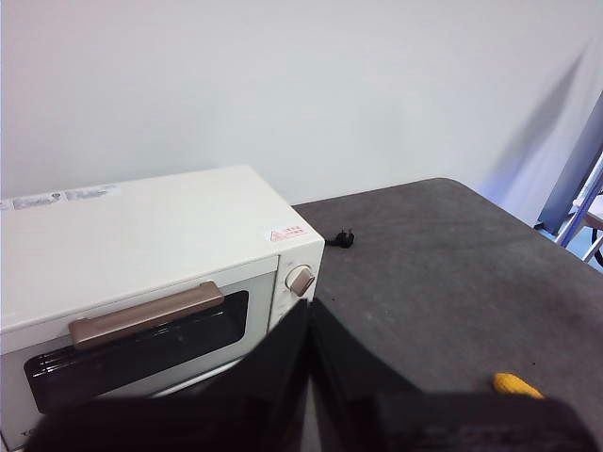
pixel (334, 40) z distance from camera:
30.8 inches.
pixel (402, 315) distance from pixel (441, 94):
22.3 inches.
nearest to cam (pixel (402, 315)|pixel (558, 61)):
Pixel (402, 315).
